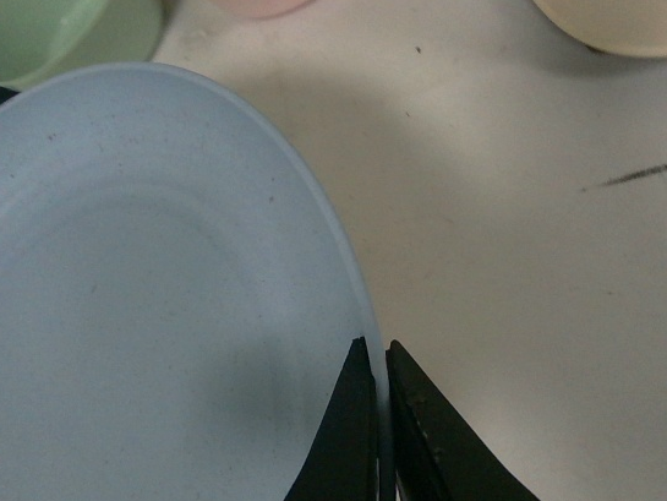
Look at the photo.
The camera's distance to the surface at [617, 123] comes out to 6.8 inches.
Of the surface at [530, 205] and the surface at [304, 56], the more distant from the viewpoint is the surface at [304, 56].
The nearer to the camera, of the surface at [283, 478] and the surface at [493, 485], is the surface at [493, 485].
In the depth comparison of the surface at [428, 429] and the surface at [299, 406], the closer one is the surface at [428, 429].
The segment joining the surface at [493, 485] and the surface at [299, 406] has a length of 2.5 inches.
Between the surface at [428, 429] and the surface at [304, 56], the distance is 8.2 inches.
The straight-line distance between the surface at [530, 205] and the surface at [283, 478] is 4.9 inches.
